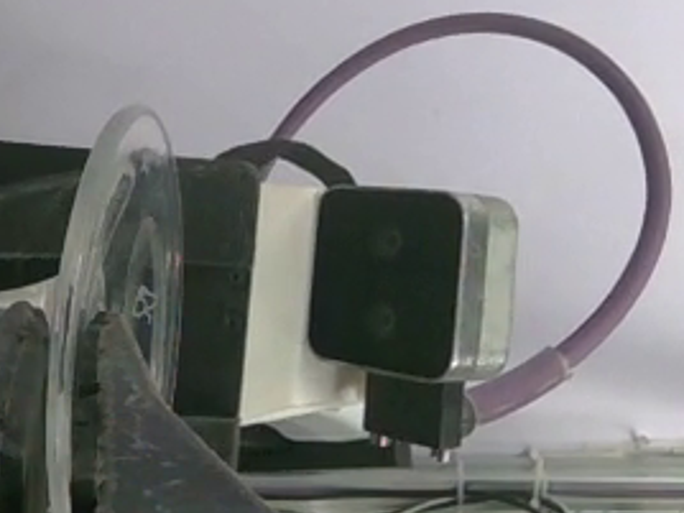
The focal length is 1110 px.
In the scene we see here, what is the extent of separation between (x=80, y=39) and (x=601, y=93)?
1.182ft

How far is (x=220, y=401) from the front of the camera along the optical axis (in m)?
0.248

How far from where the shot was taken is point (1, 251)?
0.632 ft

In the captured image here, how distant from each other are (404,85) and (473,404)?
1.768ft

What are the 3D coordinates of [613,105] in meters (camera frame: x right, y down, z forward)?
(0.180, -0.104, 0.797)

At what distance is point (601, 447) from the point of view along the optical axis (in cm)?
90.5

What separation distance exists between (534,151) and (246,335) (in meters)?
0.591

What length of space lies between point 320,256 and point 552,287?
1.980 feet

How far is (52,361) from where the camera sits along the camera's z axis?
112mm

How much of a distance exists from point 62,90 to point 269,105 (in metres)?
0.149

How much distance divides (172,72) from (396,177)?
17.7 cm

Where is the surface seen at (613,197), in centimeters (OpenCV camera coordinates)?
(18.5, -4.3, 82.6)

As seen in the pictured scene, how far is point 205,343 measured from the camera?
0.242 metres

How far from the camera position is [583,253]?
842mm

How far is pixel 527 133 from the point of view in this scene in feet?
2.635

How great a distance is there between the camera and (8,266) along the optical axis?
195mm

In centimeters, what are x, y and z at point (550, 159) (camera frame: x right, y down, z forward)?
(14.0, -6.9, 81.1)

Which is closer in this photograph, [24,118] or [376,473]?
[24,118]

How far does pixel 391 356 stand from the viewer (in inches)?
10.27
